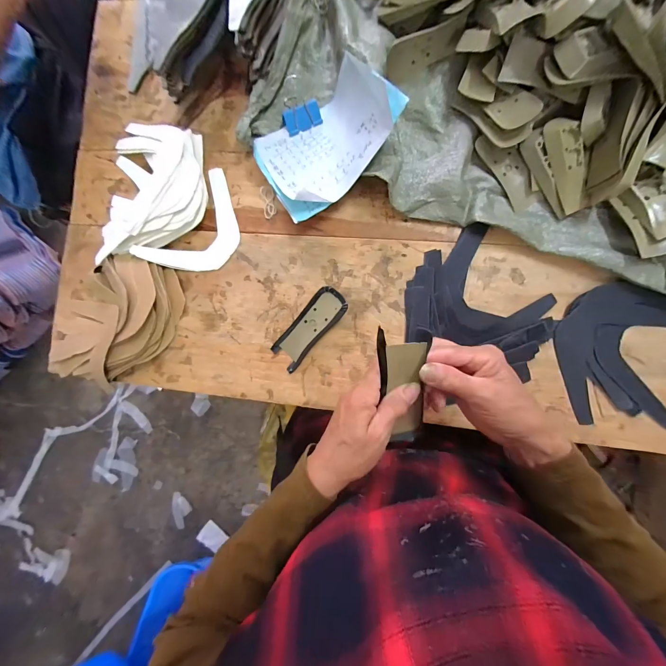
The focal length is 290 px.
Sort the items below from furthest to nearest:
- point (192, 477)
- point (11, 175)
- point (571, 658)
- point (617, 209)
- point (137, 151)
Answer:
point (192, 477)
point (11, 175)
point (137, 151)
point (617, 209)
point (571, 658)

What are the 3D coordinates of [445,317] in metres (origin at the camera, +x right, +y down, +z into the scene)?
(0.143, -0.020, 0.374)

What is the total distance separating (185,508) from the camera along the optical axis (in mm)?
1144

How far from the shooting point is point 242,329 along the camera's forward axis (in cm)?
41.1

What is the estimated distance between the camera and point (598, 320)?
1.143 ft

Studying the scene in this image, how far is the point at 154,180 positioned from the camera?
0.421m

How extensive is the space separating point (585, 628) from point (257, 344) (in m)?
0.373

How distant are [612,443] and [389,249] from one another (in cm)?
35.3

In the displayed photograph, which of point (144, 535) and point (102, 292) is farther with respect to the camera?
point (144, 535)

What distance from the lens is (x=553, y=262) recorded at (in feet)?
1.202

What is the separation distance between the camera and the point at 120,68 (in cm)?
47.0

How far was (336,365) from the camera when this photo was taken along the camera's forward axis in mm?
395

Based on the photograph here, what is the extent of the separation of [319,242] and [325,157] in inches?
4.50

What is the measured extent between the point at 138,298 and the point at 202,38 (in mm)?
362

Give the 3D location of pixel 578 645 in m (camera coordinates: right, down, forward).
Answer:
(0.113, 0.144, 0.136)

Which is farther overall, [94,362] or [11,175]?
[11,175]

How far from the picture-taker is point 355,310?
0.397 metres

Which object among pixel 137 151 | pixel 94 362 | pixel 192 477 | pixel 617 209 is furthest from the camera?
pixel 192 477

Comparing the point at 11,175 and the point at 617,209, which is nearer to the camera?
the point at 617,209

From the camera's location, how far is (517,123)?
34.1 centimetres

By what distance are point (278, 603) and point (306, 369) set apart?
9.49 inches

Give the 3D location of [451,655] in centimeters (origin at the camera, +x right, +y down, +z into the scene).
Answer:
(6.1, 16.5, 15.1)
